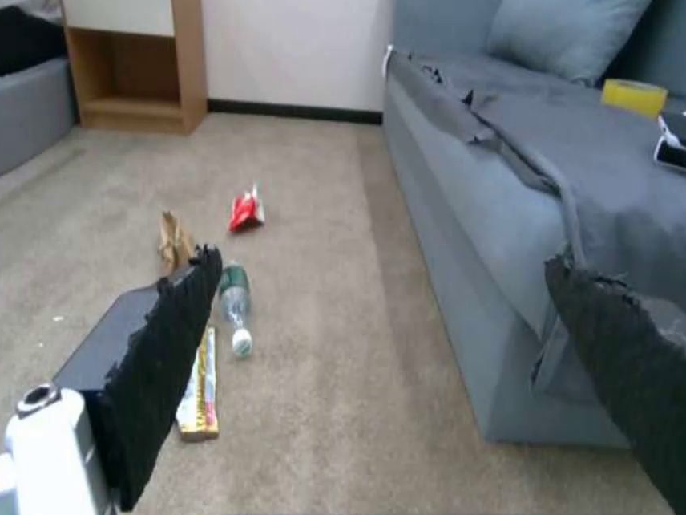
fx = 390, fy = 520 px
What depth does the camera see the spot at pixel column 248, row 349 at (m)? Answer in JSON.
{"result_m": 0.676}
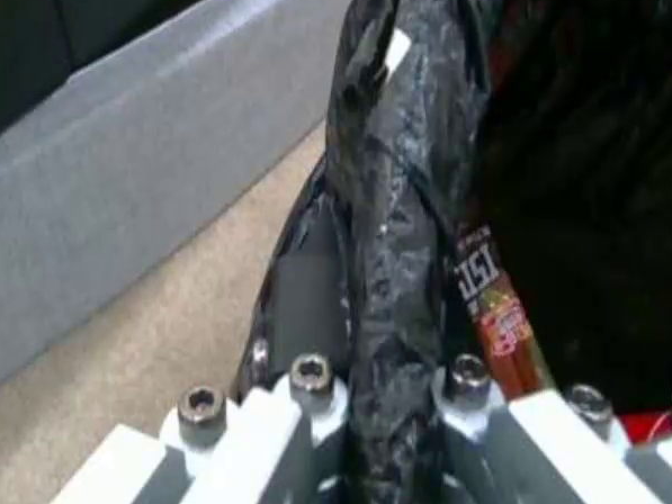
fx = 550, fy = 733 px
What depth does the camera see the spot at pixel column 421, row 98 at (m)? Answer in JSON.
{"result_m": 0.110}
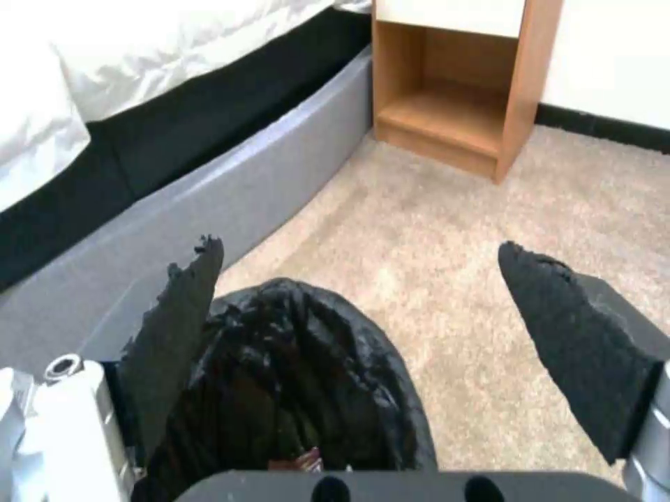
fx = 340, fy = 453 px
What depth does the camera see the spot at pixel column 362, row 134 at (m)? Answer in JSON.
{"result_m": 1.058}
